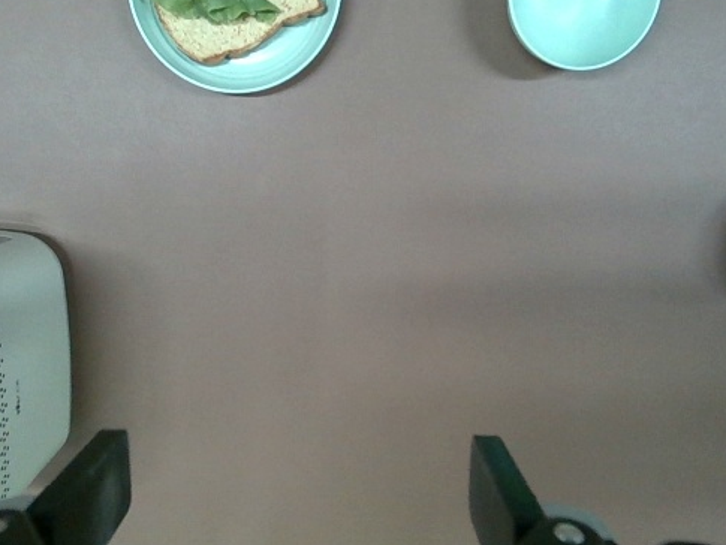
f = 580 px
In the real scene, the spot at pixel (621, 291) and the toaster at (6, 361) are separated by 0.596 m, point to point.
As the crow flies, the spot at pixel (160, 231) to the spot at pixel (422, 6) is 0.346 m.
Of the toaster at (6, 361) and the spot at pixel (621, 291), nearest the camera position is the toaster at (6, 361).
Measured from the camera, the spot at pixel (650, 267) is 0.622 m away.
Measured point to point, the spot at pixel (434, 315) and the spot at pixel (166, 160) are 0.321 m apart.
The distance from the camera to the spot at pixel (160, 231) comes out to 0.592 m.
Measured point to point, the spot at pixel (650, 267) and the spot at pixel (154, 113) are 0.536 m apart.
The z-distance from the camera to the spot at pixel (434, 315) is 0.624 m.
